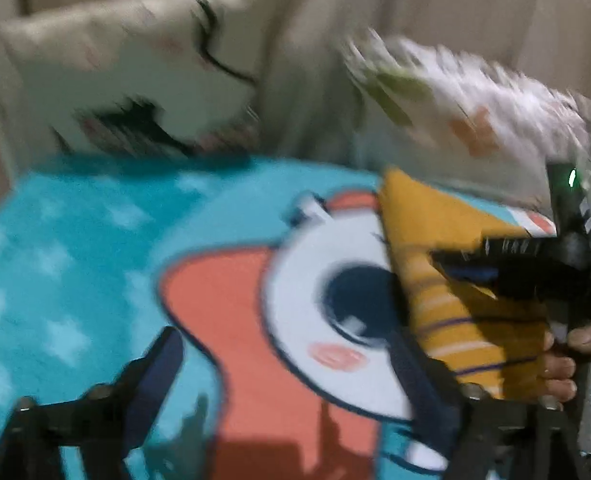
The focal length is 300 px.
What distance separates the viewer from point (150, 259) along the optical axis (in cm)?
28.8

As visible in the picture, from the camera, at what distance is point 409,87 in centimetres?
30.5

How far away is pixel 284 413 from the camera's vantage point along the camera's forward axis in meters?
0.20

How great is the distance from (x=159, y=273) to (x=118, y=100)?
0.21m

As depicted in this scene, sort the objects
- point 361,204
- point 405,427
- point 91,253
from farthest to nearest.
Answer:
1. point 361,204
2. point 91,253
3. point 405,427

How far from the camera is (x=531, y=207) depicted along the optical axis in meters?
0.41

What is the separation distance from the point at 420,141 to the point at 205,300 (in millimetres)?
330

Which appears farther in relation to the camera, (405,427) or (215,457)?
(405,427)

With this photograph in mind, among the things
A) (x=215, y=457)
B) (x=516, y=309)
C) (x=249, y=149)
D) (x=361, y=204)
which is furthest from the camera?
(x=249, y=149)

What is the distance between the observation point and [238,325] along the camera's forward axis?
25.1 cm

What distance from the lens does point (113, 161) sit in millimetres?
390

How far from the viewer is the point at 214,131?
0.36 m

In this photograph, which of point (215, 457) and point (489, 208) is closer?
point (215, 457)

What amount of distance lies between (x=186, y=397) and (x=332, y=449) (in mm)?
123

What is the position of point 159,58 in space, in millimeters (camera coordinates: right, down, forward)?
(-134, -184, 233)

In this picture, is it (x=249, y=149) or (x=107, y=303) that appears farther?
(x=249, y=149)

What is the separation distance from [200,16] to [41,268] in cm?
32.8

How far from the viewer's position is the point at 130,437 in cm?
5.9

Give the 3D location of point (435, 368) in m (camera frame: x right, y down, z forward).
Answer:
(0.047, 0.042, 0.084)

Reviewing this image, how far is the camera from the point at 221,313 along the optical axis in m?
0.26

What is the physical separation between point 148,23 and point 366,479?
43.7cm

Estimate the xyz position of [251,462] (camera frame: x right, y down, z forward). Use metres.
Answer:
(-0.032, 0.166, 0.174)

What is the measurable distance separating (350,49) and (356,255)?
0.25 m
